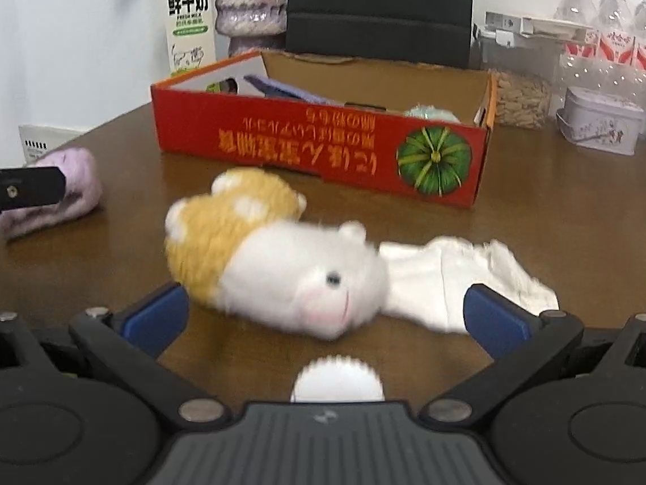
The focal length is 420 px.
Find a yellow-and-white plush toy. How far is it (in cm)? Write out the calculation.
Location: (239, 250)
Opposite edges: (168, 212), (387, 295)
Size in the image = sqrt((387 - 168)**2 + (295 - 212)**2) = 234 px
Physical size ~ 12.0 cm
Depth = focal length * physical size / size in the image = 420 * 12.0 / 234 = 21.5 cm
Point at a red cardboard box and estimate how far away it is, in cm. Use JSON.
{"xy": [207, 112], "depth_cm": 37.8}
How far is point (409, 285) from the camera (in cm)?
23.0
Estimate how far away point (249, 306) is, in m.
0.195
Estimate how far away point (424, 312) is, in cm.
21.3
